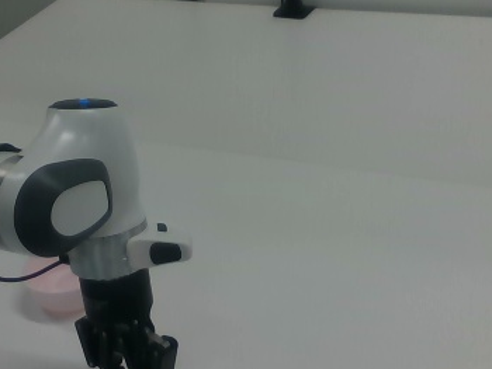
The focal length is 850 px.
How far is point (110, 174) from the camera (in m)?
0.829
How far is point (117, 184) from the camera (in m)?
0.836
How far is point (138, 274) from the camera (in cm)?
89.1
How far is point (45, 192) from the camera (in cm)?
75.8
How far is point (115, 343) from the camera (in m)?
0.913
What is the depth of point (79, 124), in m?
0.807
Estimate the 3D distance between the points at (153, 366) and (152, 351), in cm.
1.9
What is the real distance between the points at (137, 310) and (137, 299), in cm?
1.2
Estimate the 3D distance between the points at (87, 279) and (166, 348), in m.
0.109
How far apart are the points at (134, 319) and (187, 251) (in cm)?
9.3
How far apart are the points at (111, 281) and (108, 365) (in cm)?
11.7
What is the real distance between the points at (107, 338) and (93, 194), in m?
0.207
